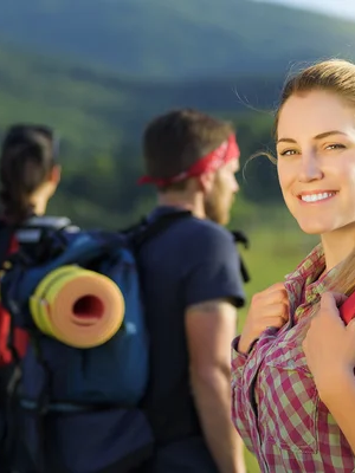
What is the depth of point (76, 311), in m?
2.83
